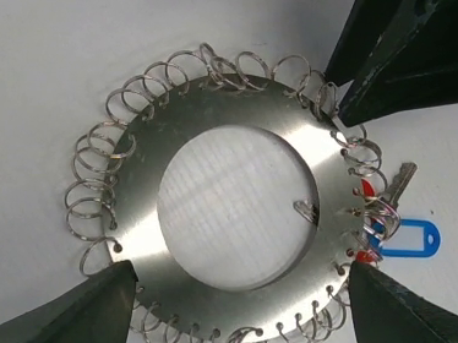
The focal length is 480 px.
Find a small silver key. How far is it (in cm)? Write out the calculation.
Pixel: (393, 192)
Edge pixels: (388, 204), (409, 162)
Span in pixels = sqrt((409 - 388)^2 + (204 - 162)^2) = 47 px
Physical span ≈ 2.8 cm
Distance from the camera = focal length * physical span / span in pixels = 480 * 2.8 / 47 = 28.6 cm
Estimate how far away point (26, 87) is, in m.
0.226
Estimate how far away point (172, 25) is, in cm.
24.6
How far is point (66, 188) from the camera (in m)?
0.230
